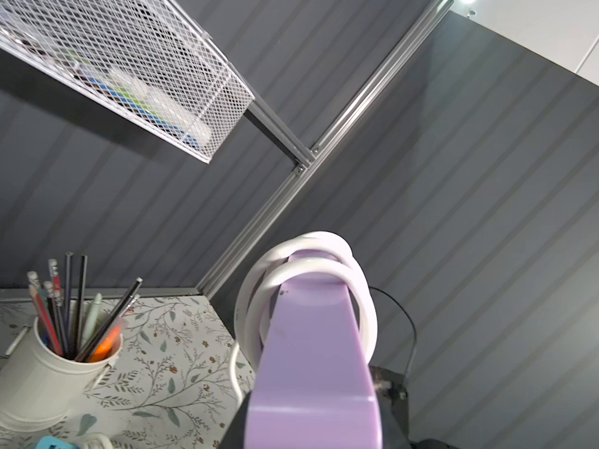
What's the depth of the surface at (511, 169) in this frame? Tell me briefly.
629 mm, roughly.
Give the 3D distance separating the surface at (511, 169) and the surface at (228, 415). Tell me briefly.
roughly 744 mm
Between the surface at (305, 332) and the surface at (498, 260), how much farther out is the latter? Tell me briefly.
518 mm more distance.
Which is closest to the camera between the surface at (213, 338) and the surface at (228, 415)? Tell me briefly.
The surface at (228, 415), it seems.
The surface at (177, 174) or the surface at (357, 303): which one is nearer the camera? Answer in a sentence.
The surface at (357, 303) is closer to the camera.
